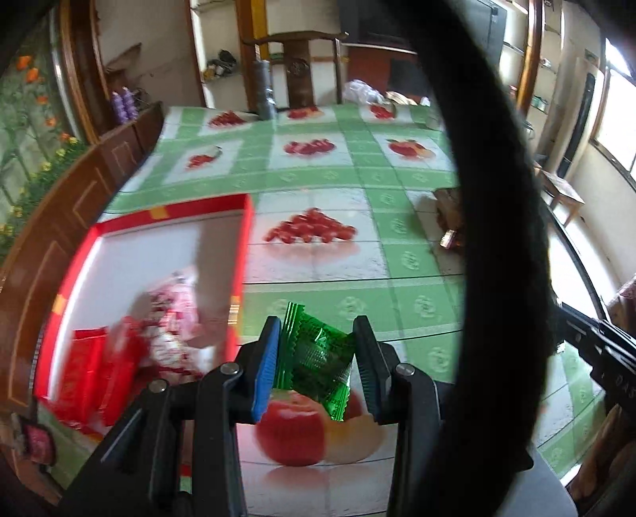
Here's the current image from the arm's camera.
So how far away from us is pixel (347, 430) in this picture? No need to be exact. 142mm
Can you tell if pixel (222, 76) is closer to the camera than pixel (126, 275)? nope
Camera distance of the shallow red cardboard box at (243, 254)? No need to be exact. Don't guess: give "NOT_FOUND" if it isn't shown. 214mm
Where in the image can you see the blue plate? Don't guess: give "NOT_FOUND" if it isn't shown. NOT_FOUND
